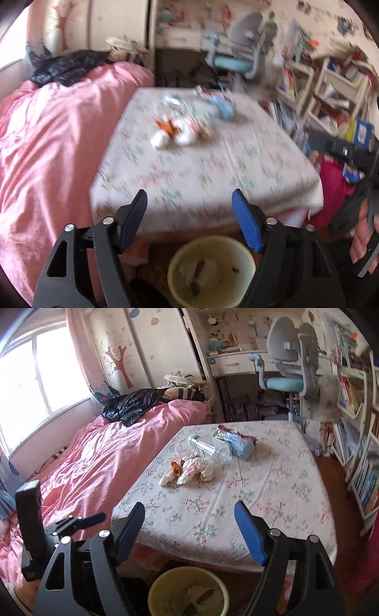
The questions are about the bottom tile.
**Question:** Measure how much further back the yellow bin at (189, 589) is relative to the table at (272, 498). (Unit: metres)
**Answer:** 0.187

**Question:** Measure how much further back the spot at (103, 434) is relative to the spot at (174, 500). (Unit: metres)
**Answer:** 0.529

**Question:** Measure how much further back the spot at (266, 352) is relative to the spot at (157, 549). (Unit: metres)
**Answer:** 0.523

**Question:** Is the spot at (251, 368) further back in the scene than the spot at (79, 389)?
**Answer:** No.

